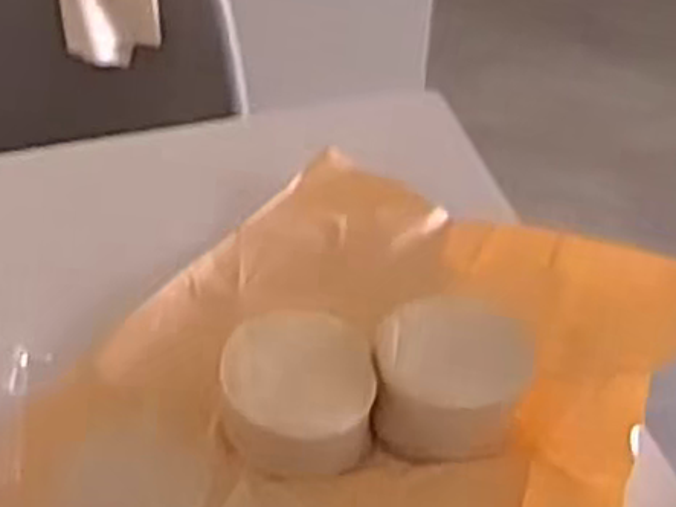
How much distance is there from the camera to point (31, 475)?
0.595 m

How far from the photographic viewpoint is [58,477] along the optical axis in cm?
59.6

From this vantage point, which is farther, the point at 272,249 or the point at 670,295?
the point at 272,249

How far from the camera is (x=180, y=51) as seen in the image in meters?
1.009

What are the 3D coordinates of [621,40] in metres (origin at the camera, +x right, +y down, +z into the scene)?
(0.717, -0.535, 2.730)

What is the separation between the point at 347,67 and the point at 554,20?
49.19 inches

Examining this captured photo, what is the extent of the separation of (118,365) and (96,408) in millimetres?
38

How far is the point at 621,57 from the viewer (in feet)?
8.934

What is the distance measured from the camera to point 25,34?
96.9 cm

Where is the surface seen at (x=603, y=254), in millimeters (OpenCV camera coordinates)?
(167, 1, 670)

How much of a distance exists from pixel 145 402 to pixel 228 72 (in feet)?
1.490

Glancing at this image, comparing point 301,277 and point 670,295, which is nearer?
point 670,295

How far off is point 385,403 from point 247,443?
8.6 centimetres

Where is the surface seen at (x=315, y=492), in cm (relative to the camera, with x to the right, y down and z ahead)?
(-1.3, 13.5, 59.3)

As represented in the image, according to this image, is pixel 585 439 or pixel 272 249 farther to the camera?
pixel 272 249

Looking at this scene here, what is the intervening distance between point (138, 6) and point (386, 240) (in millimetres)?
384

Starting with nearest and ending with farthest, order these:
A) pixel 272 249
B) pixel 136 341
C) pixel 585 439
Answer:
1. pixel 585 439
2. pixel 136 341
3. pixel 272 249

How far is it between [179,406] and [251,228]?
6.71 inches

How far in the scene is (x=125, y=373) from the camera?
0.658 meters

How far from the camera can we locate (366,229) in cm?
75.7

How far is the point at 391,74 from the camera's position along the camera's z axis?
173.2cm

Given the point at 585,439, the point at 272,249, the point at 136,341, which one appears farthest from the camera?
the point at 272,249

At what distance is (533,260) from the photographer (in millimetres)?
704
